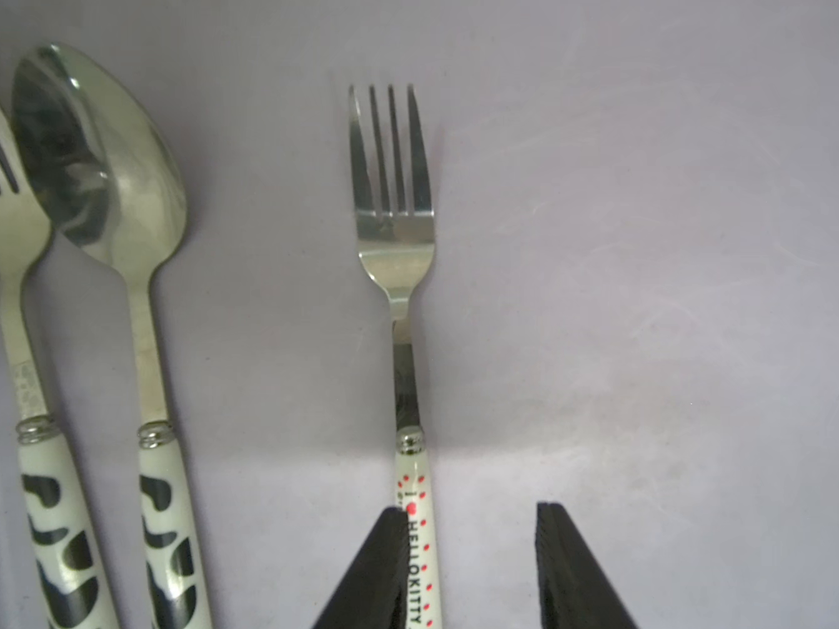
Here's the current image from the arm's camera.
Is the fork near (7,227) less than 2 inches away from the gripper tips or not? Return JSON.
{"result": false}

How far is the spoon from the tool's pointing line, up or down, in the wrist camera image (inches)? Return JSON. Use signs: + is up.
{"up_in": 2.5}

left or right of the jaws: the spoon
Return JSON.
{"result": "left"}

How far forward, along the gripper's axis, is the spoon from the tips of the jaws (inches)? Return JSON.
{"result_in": 1.8}

